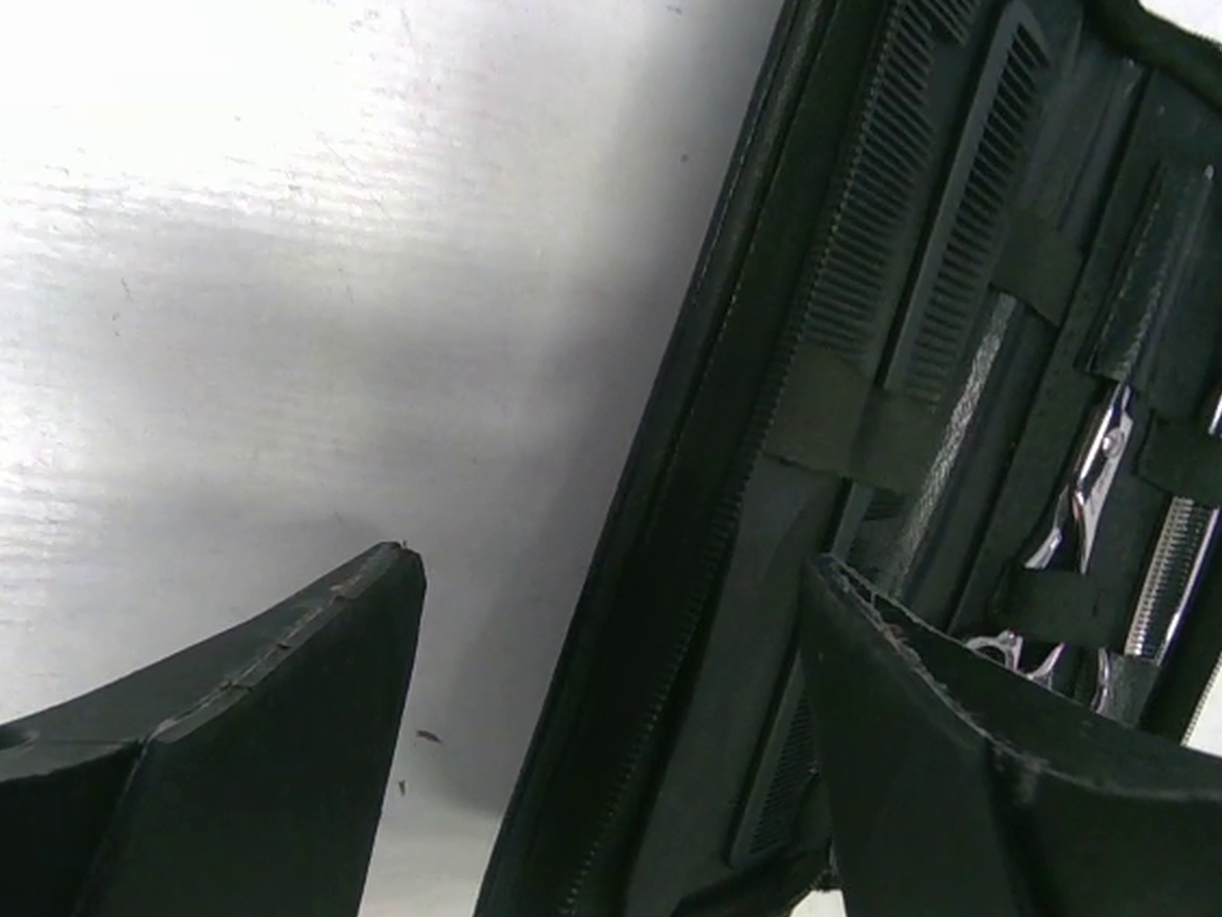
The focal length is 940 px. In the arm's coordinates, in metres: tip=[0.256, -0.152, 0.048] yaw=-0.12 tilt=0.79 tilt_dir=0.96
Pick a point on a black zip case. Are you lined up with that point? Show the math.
Black zip case: at (989, 246)
Going straight down, the gripper lands at: (525, 510)
Offset right in the image: about 0.098 m
Offset up in the image: about 0.052 m
Image right, in the arm's axes = (cos(yaw), sin(yaw)) = (cos(-0.12), sin(-0.12)) = (0.993, -0.120)
Image up, in the arm's axes = (-sin(yaw), cos(yaw)) = (0.120, 0.993)
Move = offset right * image right + offset up * image up = 0.098 * (0.993, -0.120) + 0.052 * (0.120, 0.993) = (0.104, 0.040) m
Goal = tip + move = (0.256, -0.152) + (0.104, 0.040) = (0.360, -0.112) m
Distance to move = sqrt(0.104^2 + 0.040^2) = 0.111 m
Lined up (within 0.02 m)? 0.111 >= 0.02, so no
